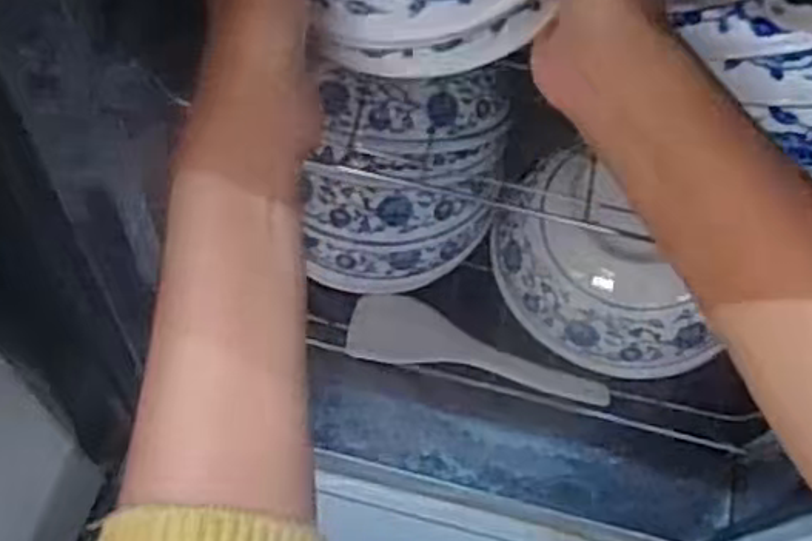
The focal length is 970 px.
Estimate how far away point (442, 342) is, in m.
0.659
